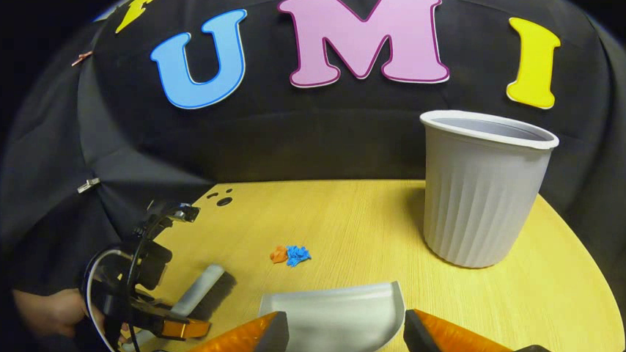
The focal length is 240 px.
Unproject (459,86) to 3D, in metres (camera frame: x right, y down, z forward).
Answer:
(0.302, -0.240, 0.406)

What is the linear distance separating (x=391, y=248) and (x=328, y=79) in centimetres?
42.5

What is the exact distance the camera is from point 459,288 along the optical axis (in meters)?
0.262

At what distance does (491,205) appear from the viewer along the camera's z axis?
236 mm

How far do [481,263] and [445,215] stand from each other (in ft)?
0.384

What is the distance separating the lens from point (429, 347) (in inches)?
2.82

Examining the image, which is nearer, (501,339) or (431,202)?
(501,339)

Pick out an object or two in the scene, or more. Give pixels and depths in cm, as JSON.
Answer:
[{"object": "dustpan", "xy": [335, 321], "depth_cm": 25.4}]

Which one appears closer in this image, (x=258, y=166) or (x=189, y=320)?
(x=189, y=320)

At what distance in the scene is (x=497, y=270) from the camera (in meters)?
0.268

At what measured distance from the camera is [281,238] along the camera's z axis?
1.542 ft

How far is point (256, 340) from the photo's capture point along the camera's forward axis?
90mm

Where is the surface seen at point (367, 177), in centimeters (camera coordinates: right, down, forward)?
(14.9, 0.4, 63.2)

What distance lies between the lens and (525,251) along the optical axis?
28.2 centimetres

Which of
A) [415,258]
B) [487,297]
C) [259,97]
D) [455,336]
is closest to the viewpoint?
[455,336]

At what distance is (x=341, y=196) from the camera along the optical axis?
0.603m

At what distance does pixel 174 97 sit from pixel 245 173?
375 mm
